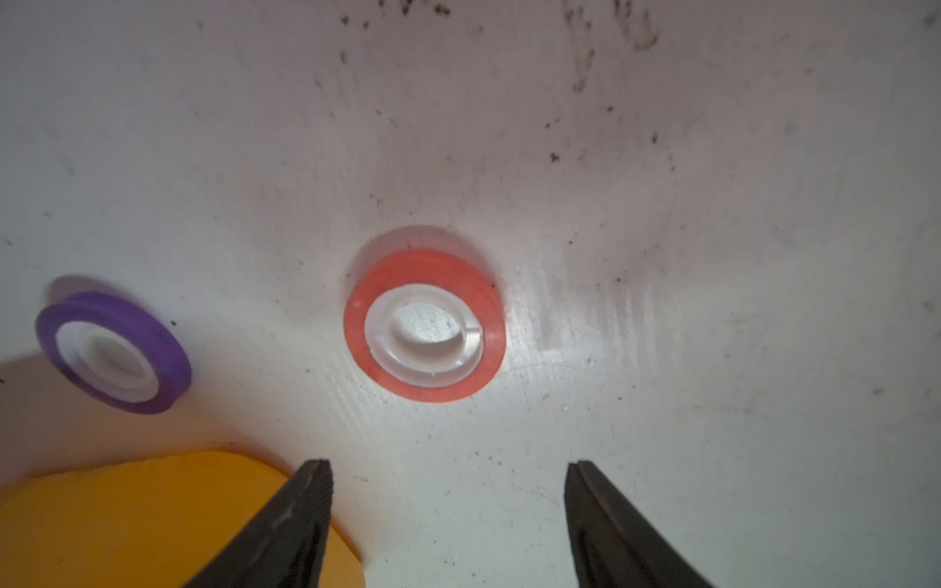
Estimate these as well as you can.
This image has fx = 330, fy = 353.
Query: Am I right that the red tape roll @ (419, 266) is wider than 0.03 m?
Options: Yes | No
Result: Yes
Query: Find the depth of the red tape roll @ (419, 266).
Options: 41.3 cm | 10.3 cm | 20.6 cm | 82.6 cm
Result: 10.3 cm
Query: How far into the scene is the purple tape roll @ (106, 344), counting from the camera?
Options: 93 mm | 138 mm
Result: 138 mm
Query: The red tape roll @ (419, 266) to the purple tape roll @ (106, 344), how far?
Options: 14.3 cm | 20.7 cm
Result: 14.3 cm
